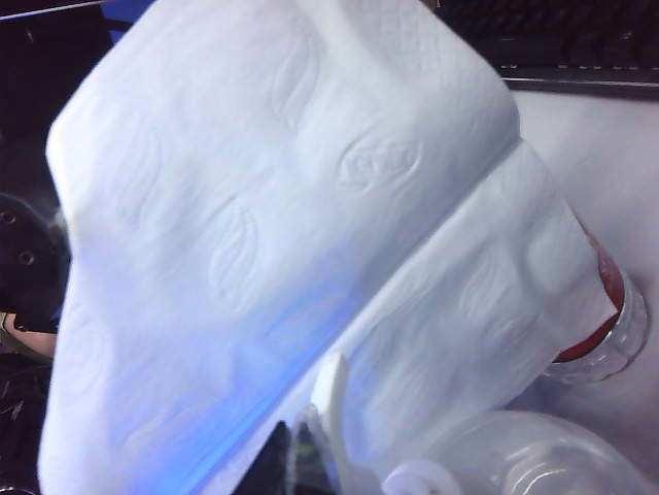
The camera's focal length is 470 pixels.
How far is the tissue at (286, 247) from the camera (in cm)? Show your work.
Real size ≈ 13.8 cm
Endpoints: (71, 247), (590, 247)
Size in pixels = 590 − 71 = 519 px
Distance = focal length × real size / size in pixels = 470 × 13.8 / 519 = 12.5 cm
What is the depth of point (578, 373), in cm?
21.9
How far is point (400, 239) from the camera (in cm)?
12.2
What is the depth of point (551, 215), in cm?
13.0
